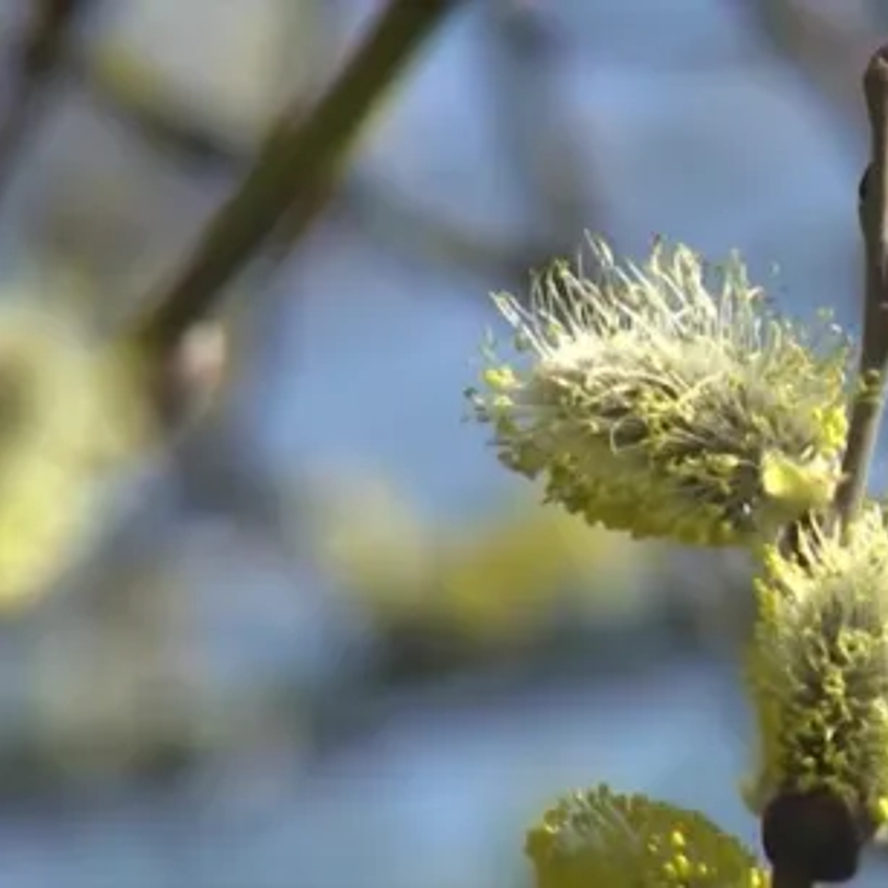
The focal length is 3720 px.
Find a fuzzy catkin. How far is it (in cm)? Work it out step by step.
Pixel: (669, 400)
Endpoints: (490, 348), (840, 449)
Apparent size = √((840 - 490)² + (449 - 348)²) = 364 px
Real size ≈ 3.2 cm
Depth = focal length × real size / apparent size = 3720 × 3.2 / 364 = 32.7 cm
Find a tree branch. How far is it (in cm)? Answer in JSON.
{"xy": [883, 264], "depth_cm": 31.0}
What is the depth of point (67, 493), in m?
0.364
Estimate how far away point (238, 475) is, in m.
0.699
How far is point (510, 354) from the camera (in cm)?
33.7
